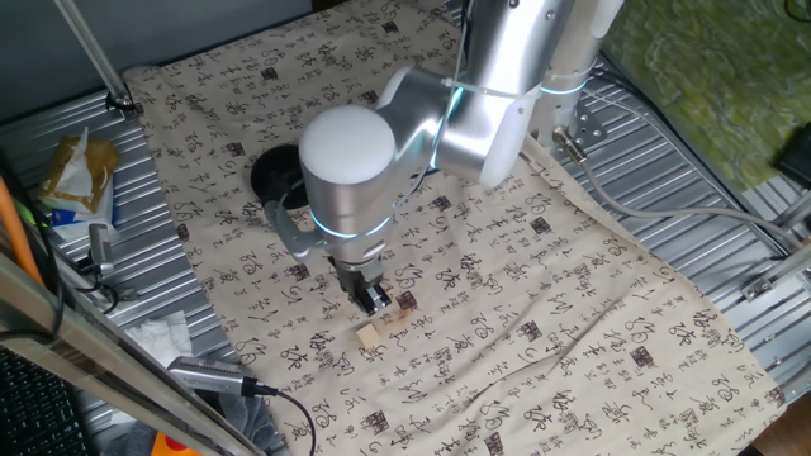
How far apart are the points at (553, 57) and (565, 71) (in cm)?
3.8
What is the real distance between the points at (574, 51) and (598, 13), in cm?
9.4
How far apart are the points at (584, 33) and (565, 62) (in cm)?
6.8
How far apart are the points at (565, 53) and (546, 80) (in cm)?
7.2
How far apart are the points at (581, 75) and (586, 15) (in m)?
0.147
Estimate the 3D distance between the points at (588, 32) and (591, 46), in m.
0.038
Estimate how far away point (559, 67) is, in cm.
102.5
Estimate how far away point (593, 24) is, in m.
0.931
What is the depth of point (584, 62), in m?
1.018
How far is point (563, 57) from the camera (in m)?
1.005
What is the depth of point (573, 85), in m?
1.067
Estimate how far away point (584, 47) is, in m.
0.982
